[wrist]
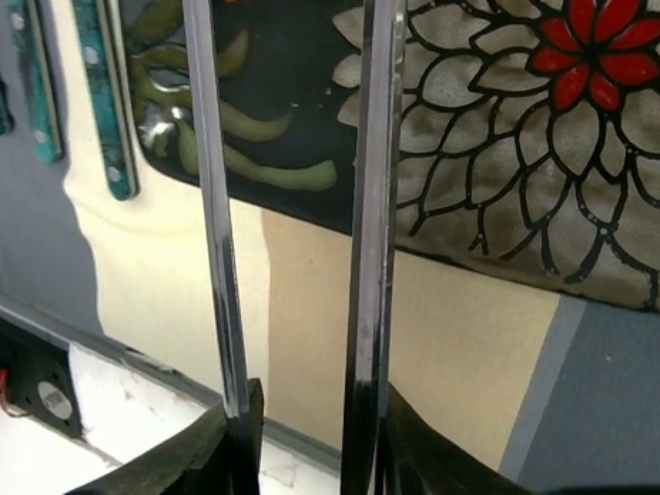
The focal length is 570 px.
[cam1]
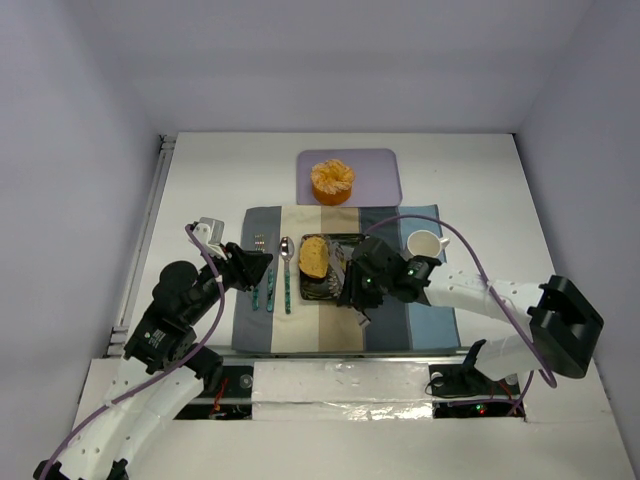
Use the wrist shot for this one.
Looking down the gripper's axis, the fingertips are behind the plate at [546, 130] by 4.9 cm.
